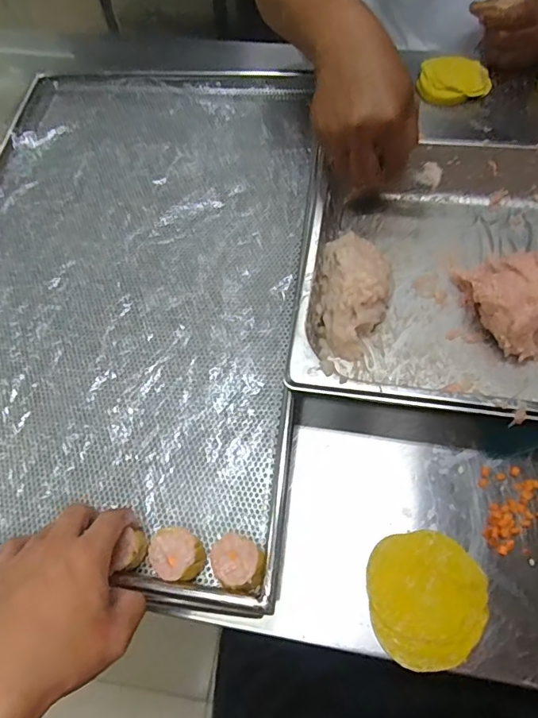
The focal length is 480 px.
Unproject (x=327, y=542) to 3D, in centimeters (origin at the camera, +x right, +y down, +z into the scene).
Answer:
(5.5, 17.3, 45.0)

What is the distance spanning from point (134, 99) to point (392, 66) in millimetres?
371

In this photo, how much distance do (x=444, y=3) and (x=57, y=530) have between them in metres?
0.858

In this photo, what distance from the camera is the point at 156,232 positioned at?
544 millimetres

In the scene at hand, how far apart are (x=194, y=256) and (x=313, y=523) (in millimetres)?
306

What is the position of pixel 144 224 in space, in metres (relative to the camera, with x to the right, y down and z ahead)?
(-0.144, -0.156, 0.552)

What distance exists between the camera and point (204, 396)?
44.8cm

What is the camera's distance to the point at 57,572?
0.957 feet

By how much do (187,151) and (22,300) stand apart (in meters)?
0.269

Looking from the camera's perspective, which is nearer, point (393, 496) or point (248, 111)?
point (393, 496)

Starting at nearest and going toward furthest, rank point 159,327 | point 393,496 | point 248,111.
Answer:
point 393,496, point 159,327, point 248,111

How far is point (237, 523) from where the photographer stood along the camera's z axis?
0.390 m

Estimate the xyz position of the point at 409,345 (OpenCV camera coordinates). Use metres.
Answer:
(0.143, -0.014, 0.481)

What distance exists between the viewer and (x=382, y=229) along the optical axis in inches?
21.64

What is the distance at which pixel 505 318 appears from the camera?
43.8 cm

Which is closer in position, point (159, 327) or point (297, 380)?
point (297, 380)

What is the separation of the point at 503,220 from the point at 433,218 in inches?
3.15

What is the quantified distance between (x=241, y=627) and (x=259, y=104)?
593mm

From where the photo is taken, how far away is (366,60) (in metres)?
0.431

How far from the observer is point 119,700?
111.7cm

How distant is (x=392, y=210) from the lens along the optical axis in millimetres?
573

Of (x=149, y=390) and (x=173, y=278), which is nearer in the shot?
(x=149, y=390)

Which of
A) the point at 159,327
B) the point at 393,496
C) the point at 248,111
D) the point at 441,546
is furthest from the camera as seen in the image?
the point at 248,111
